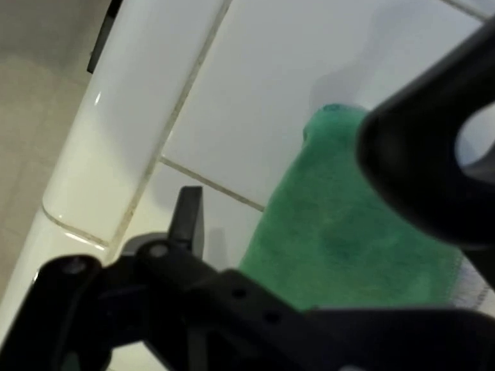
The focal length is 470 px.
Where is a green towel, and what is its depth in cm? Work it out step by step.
Location: (336, 255)
Endpoints: (279, 184), (456, 271)
Apparent span = sqrt((456 - 279)^2 + (271 - 184)^2) = 197 px
Real span: about 8.5 cm
Distance from the camera = focal length * real span / apparent span = 470 * 8.5 / 197 = 20.3 cm
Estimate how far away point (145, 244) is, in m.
0.117
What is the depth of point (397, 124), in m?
0.087
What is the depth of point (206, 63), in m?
0.197
